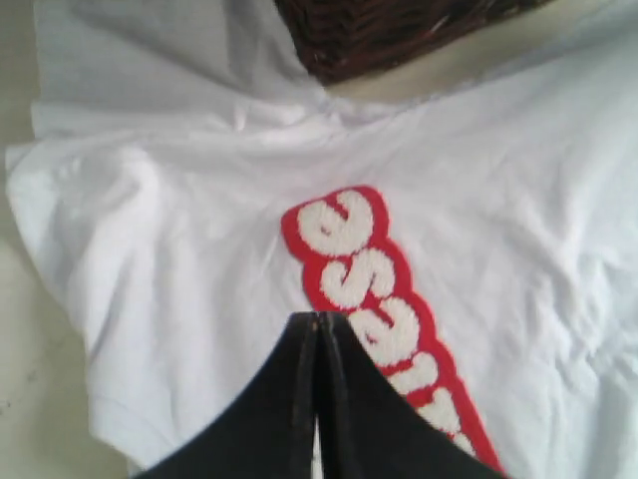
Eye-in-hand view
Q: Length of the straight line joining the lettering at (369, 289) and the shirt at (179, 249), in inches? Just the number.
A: 4.4
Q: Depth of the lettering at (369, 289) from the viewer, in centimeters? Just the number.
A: 28.4
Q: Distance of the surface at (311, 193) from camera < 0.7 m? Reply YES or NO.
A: YES
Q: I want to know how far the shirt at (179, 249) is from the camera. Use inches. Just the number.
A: 11.3
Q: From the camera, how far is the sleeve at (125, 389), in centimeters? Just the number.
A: 26.0
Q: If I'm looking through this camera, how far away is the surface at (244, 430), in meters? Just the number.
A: 0.069
